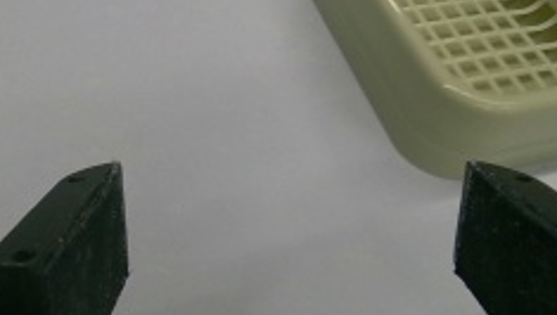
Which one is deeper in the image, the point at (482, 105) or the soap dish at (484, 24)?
soap dish at (484, 24)
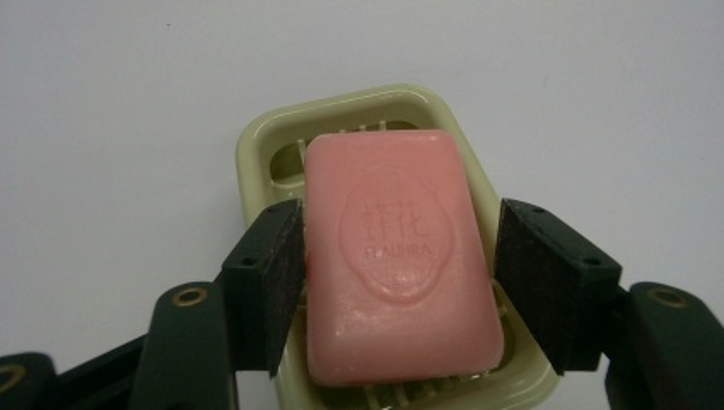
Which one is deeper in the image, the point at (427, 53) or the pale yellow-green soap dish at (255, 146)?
point at (427, 53)
